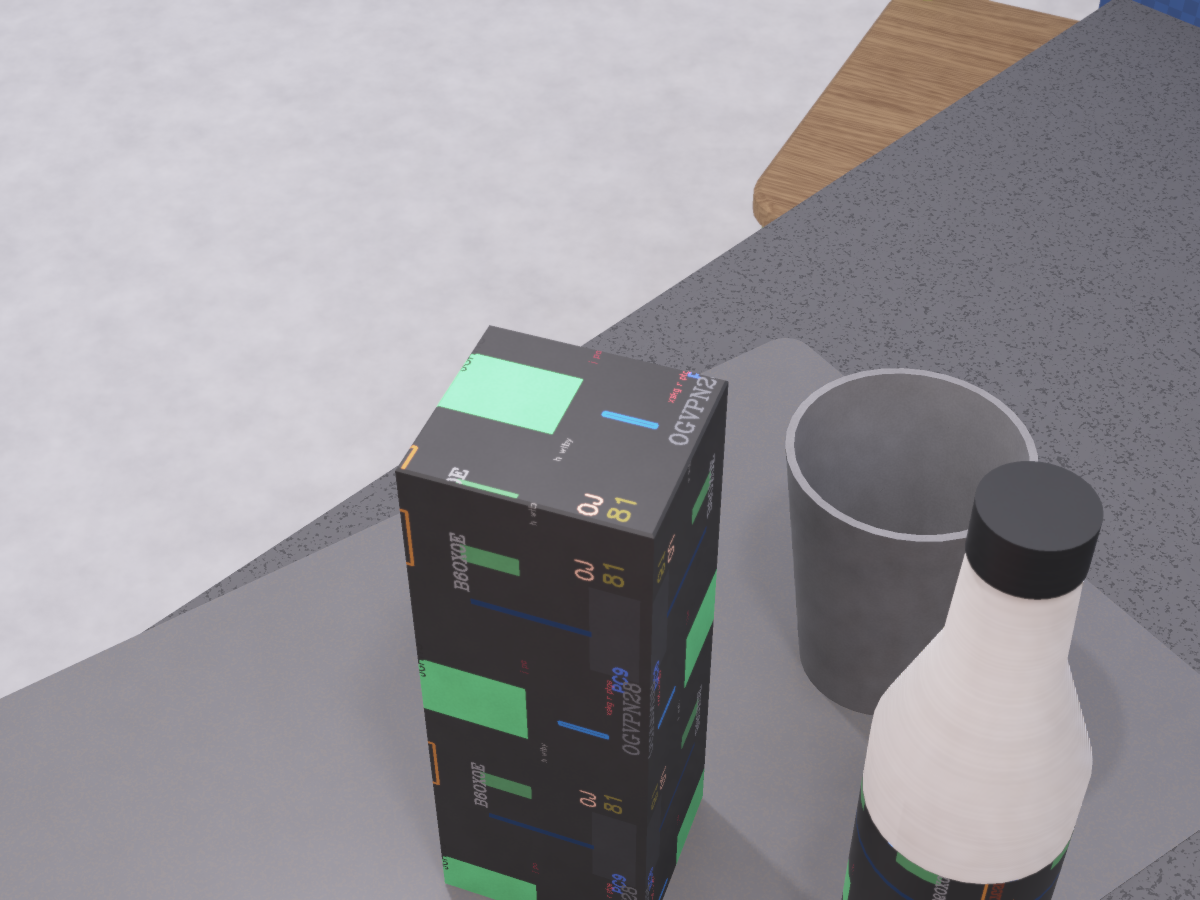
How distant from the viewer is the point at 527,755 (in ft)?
1.736

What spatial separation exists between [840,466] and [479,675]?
19.5 centimetres

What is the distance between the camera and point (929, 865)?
0.469 m

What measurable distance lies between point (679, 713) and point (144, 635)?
0.822 ft

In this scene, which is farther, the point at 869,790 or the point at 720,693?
the point at 720,693

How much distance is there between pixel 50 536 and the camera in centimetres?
180.0

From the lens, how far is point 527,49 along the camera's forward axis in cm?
249.9

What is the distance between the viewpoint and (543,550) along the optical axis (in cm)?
46.1

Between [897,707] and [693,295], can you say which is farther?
[693,295]

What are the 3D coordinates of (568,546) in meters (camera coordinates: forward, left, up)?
(0.457, 0.008, -0.026)

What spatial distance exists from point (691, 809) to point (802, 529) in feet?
0.348

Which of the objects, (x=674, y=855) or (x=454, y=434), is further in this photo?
(x=674, y=855)

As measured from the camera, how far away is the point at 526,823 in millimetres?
555

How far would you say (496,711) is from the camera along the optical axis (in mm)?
519

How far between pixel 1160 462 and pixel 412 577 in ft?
1.304

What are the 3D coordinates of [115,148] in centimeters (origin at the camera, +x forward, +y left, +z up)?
(232.0, 65.1, 40.5)

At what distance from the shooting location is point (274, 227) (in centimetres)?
218.9
